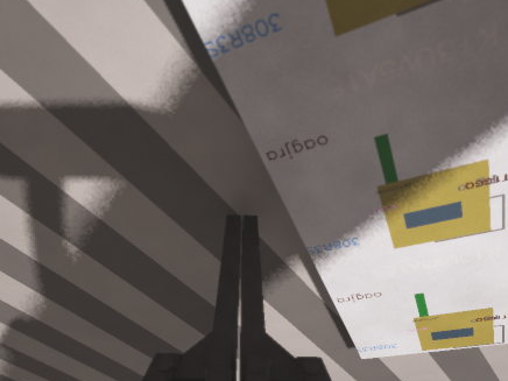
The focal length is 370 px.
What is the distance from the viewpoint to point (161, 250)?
0.593ft

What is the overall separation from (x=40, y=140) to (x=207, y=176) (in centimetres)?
6.5

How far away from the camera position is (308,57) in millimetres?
102

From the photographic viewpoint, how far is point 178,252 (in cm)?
18.1

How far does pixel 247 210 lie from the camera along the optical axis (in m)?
0.16

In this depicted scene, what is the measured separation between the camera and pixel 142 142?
13.7cm

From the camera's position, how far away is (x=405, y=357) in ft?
0.78

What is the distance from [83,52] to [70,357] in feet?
0.80

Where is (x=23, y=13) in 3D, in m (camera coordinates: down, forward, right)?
(-0.053, 0.108, -0.069)

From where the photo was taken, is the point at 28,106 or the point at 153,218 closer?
the point at 28,106

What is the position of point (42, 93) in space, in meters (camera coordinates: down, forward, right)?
(-0.033, 0.125, -0.073)

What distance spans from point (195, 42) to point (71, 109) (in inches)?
2.08

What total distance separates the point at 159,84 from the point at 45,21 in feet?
0.12

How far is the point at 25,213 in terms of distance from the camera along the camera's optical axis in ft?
0.55

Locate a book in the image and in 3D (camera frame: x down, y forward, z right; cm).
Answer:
(431,107), at (-2.4, 11.1, 5.2)

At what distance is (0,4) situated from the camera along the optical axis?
0.11 metres
